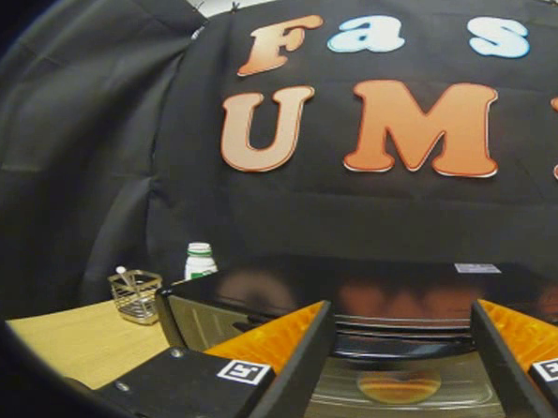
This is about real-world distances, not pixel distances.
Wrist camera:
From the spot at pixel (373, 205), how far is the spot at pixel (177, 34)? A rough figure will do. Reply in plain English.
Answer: The spot at pixel (373, 205) and the spot at pixel (177, 34) are 1.05 m apart.
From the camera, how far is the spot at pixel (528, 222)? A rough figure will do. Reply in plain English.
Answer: The camera sees the spot at pixel (528, 222) at a depth of 0.51 m.
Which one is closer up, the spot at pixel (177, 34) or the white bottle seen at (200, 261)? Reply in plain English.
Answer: Between the white bottle seen at (200, 261) and the spot at pixel (177, 34), the nearer to the camera turns out to be the white bottle seen at (200, 261).
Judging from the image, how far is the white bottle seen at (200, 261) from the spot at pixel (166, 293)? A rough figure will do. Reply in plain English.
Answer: The spot at pixel (166, 293) lies at a distance from the white bottle seen at (200, 261) of about 0.26 m.
